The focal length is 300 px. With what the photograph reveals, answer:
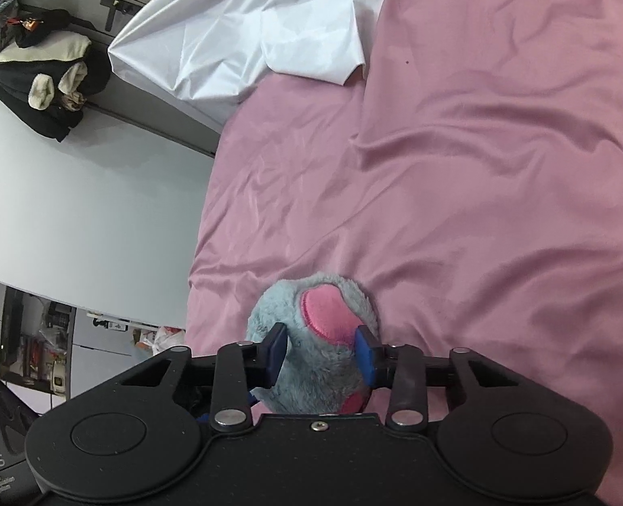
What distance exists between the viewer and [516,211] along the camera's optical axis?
0.393 ft

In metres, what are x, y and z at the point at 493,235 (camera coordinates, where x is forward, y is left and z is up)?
(0.127, -0.088, 0.009)

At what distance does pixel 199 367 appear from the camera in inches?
3.31

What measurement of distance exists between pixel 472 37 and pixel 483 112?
0.081 metres

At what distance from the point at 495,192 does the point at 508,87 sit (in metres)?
0.070

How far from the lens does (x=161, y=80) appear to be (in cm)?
47.3

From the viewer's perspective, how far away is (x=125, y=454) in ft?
0.125

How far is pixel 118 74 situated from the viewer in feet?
1.645

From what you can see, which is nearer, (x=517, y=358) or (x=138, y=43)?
(x=517, y=358)

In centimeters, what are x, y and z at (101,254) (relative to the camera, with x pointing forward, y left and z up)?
(105.2, 89.1, -0.3)

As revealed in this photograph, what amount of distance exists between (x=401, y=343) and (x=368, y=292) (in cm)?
4.0

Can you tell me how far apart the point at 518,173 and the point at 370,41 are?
204 mm

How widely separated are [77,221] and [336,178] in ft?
4.144

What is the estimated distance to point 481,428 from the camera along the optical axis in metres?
0.047

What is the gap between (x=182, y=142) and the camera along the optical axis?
1.372 m

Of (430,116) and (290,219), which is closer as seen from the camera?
(430,116)

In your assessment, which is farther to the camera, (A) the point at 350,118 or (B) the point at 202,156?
(B) the point at 202,156

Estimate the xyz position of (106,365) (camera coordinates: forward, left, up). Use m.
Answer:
(1.809, 1.582, -0.852)

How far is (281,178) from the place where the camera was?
30.7cm

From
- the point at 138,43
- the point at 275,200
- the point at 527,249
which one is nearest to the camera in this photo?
the point at 527,249

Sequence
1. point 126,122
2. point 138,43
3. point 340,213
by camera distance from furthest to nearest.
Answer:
point 126,122 > point 138,43 > point 340,213

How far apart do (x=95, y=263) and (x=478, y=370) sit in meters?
1.353

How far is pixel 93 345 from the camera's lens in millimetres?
1768
